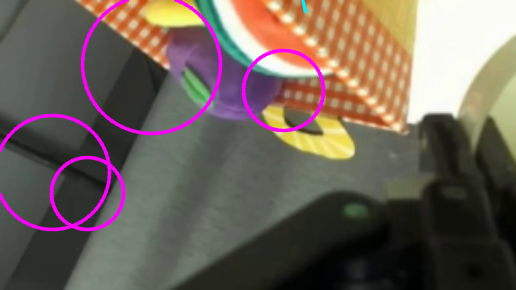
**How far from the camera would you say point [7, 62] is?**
8.5 ft from the camera.

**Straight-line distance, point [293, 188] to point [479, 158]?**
It comes to 4.3 ft.

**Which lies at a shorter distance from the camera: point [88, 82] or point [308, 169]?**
point [308, 169]

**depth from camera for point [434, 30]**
1.7 ft.

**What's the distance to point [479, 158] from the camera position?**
The depth is 0.5 ft.

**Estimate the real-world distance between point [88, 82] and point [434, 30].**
Roughly 8.1 ft.

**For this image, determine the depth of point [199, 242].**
Point [199, 242] sits about 5.0 ft away.

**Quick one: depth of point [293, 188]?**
Point [293, 188] sits about 4.7 ft away.

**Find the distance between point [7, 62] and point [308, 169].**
That's roughly 5.1 ft.

